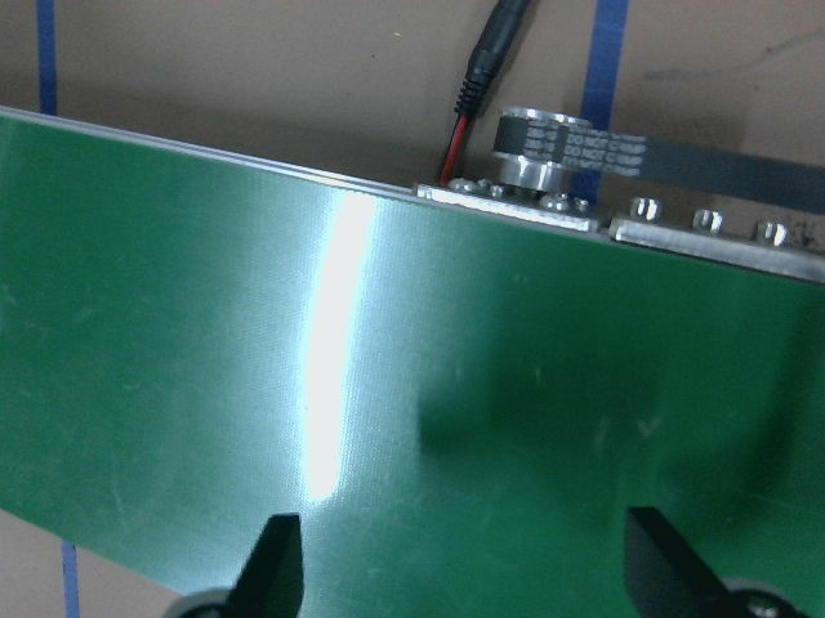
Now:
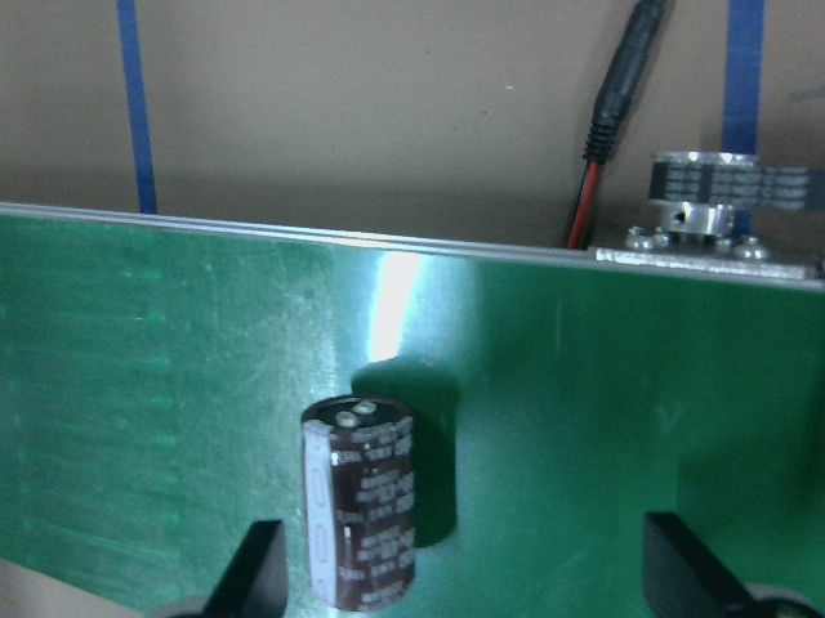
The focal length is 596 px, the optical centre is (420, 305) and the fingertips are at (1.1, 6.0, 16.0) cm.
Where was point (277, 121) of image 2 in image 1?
[180, 38]
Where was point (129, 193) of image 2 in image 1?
[31, 96]
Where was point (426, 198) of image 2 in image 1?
[308, 133]
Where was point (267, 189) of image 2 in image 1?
[163, 106]
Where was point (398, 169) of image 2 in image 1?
[288, 101]
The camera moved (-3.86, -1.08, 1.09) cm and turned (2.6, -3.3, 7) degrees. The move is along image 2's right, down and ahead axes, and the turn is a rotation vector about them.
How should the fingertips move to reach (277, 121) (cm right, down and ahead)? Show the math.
In image 1: (180, 38)
Lens distortion: small
With the camera's turn undone = (180, 38) rotated by (-2.6, 3.3, -7) degrees = (195, 103)
Shift in x = 195 - 277 = -82 px
Pixels from centre = 195 - 420 = -225 px
Depth = (focal length × move right - pixels from centre × move ahead) / shift = (596 × (-3.86) - (-225) × 1.09) / (-82) = (-2300.56 - (-245.25)) / (-82) = -2055.31 / (-82) = 25.1 cm
Right of the camera = (x - centre x) × depth / focal length = (277 - 420) × 25.1 / 596 = -6.0 cm
Down from the camera = (y - centre y) × depth / focal length = (121 - 305) × 25.1 / 596 = -7.7 cm
Offset = (right, down, depth) - fingertips = (-6.0, -7.7, 25.1) - (1.1, 6.0, 16.0) = (-7.1, -13.7, 9.1) cm
Would closing now pinch that exact spot? no
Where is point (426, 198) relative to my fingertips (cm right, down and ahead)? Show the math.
In image 1: (308, 133)
Lens distortion: small
With the camera's turn undone = (308, 133) rotated by (-2.6, 3.3, -7) degrees = (326, 176)
Shift in x = 326 - 426 = -100 px
Pixels from centre = 326 - 420 = -94 px
Depth = (focal length × move right - pixels from centre × move ahead) / shift = (596 × (-3.86) - (-94) × 1.09) / (-100) = (-2300.56 - (-102.46)) / (-100) = -2198.1 / (-100) = 22.0 cm
Right of the camera = (x - centre x) × depth / focal length = (426 - 420) × 22.0 / 596 = 0.2 cm
Down from the camera = (y - centre y) × depth / focal length = (198 - 305) × 22.0 / 596 = -3.9 cm
Offset = (right, down, depth) - fingertips = (0.2, -3.9, 22.0) - (1.1, 6.0, 16.0) = (-0.9, -9.9, 6.0) cm
Would closing now pinch that exact spot? no
